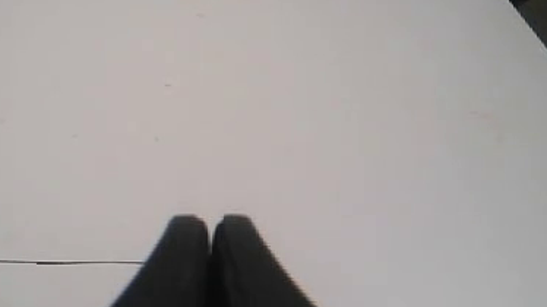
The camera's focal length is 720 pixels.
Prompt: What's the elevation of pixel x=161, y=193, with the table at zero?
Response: about 0.0 inches

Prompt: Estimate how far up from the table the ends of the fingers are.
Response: about 6.7 inches

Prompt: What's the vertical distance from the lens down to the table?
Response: about 10.5 inches

